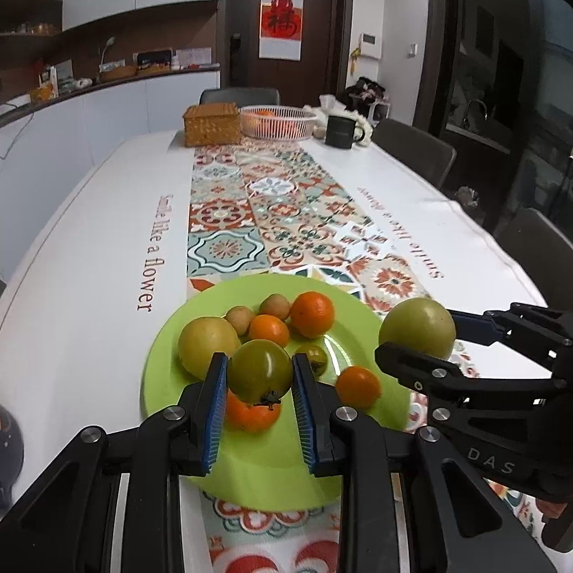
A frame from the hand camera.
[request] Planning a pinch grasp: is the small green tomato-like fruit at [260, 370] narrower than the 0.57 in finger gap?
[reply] No
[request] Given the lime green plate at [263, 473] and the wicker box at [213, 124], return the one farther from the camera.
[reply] The wicker box
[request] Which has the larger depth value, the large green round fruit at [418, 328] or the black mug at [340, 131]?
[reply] The black mug
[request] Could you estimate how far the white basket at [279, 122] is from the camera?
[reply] 27.4 in
